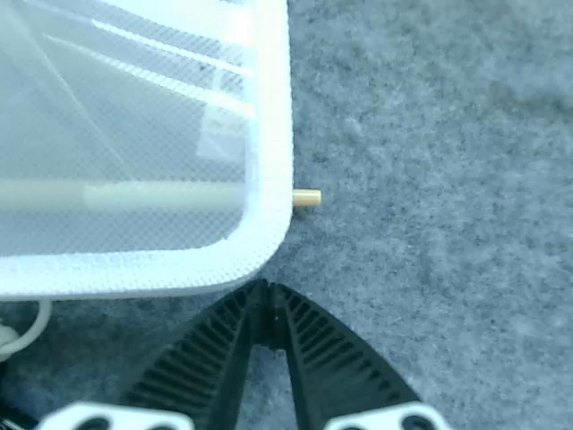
### depth from camera for the surface at (29,295)
Answer in a sentence.
The surface at (29,295) sits about 0.104 metres away.

### depth from camera for the surface at (105,81)
Answer in a sentence.
The surface at (105,81) sits about 0.145 metres away.

### depth from camera for the surface at (560,167)
Answer in a sentence.
The surface at (560,167) sits about 0.143 metres away.

### depth from camera for the surface at (520,27)
Answer in a sentence.
The surface at (520,27) sits about 0.152 metres away.

### depth from camera for the surface at (305,378)
Answer in a sentence.
The surface at (305,378) sits about 0.087 metres away.

### depth from camera for the surface at (235,175)
Answer in a sentence.
The surface at (235,175) sits about 0.135 metres away.

### What's the length of the vector from the surface at (305,378) to the surface at (29,295)? Tell me briefly.
Roughly 0.074 metres.

### Compute the depth of the surface at (193,124) in camera coordinates. Answer in a sentence.
That's 0.142 metres.

